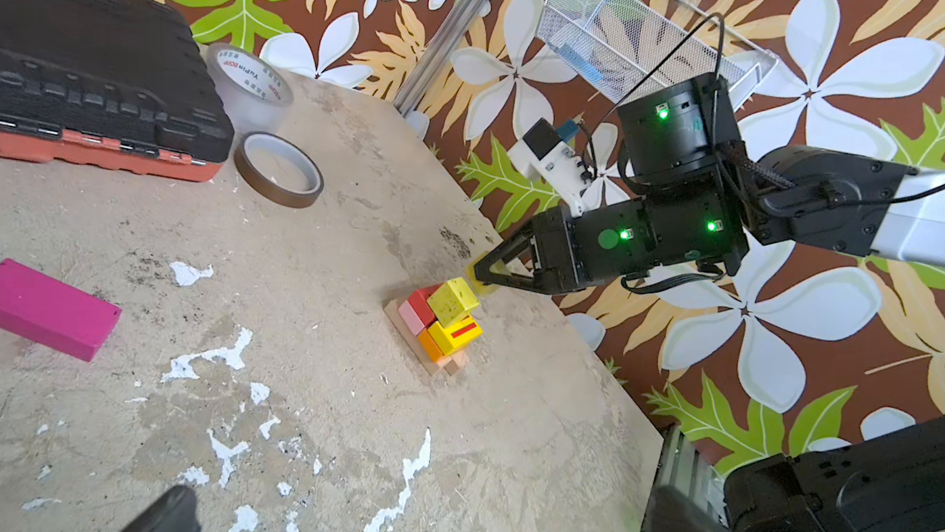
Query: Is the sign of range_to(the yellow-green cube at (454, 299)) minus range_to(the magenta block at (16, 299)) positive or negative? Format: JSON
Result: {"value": "positive"}
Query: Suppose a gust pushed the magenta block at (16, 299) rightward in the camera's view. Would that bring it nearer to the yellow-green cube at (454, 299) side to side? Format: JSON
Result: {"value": "yes"}
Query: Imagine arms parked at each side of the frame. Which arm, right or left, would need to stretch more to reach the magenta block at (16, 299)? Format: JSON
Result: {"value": "right"}
